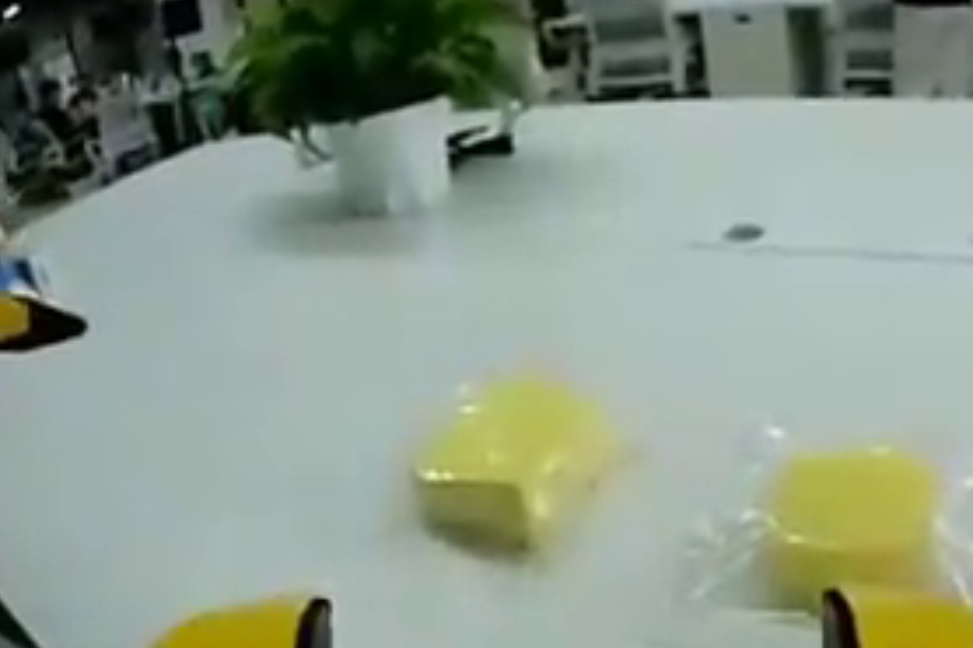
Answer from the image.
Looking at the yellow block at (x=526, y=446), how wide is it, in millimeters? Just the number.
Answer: 101
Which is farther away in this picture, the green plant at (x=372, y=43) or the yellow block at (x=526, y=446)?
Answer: green plant
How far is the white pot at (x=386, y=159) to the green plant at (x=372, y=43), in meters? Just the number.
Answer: 0.151
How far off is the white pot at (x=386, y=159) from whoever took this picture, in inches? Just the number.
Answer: 33.9
